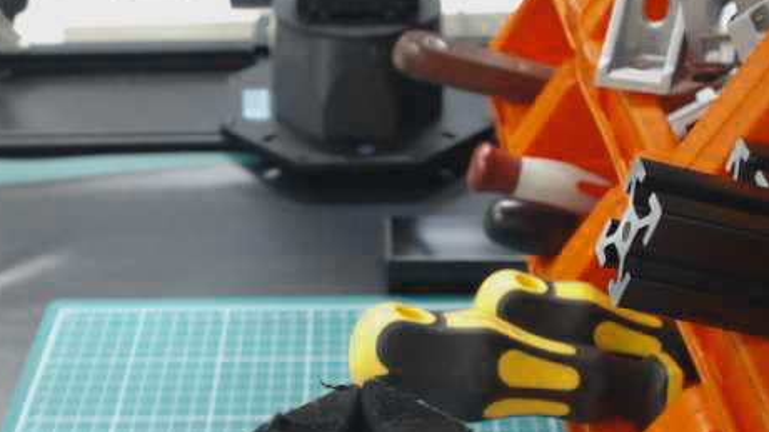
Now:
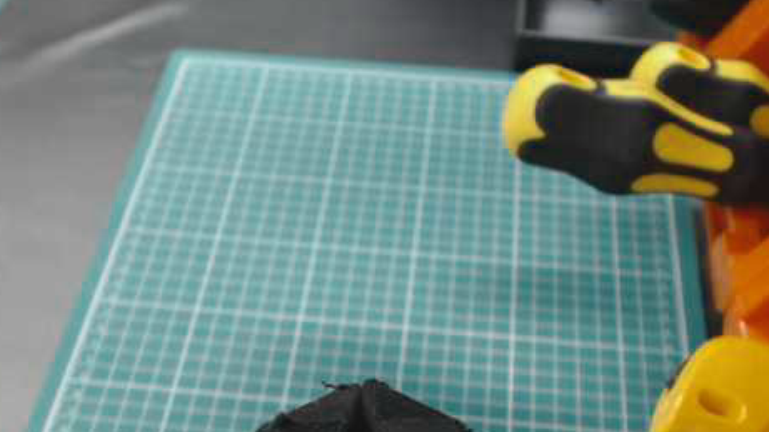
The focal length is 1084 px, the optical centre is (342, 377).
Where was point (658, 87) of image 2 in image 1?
[498, 314]
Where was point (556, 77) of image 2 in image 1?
[395, 314]
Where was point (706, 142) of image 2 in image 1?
[550, 364]
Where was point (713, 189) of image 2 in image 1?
[565, 408]
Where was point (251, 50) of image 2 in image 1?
[127, 296]
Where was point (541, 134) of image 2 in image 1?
[385, 371]
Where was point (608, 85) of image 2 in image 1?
[447, 317]
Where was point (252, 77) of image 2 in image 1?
[129, 321]
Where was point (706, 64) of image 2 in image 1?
[544, 287]
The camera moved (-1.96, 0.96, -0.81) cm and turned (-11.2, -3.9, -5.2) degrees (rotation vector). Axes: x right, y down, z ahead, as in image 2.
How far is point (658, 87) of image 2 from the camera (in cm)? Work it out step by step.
In image 1: (498, 314)
Lens distortion: small
Corrected for the turn = (498, 314) rotated by (11.2, 3.9, 5.2) degrees = (595, 113)
Disparity in x = 595 - 658 = -63 px
Pixels from centre = 595 - 342 = 253 px
Depth = (focal length * move right - pixels from centre * move ahead) / disparity = (1084 * (-1.96) - 253 * (-0.81)) / (-63) = (-2124.64 - (-204.93)) / (-63) = -1919.71 / (-63) = 30.5 cm
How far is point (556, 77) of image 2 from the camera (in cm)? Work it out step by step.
In image 1: (395, 314)
Lens distortion: small
Corrected for the turn = (395, 314) rotated by (11.2, 3.9, 5.2) degrees = (488, 104)
Disparity in x = 488 - 556 = -68 px
Pixels from centre = 488 - 342 = 146 px
Depth = (focal length * move right - pixels from centre * move ahead) / disparity = (1084 * (-1.96) - 146 * (-0.81)) / (-68) = (-2124.64 - (-118.26)) / (-68) = -2006.38 / (-68) = 29.5 cm
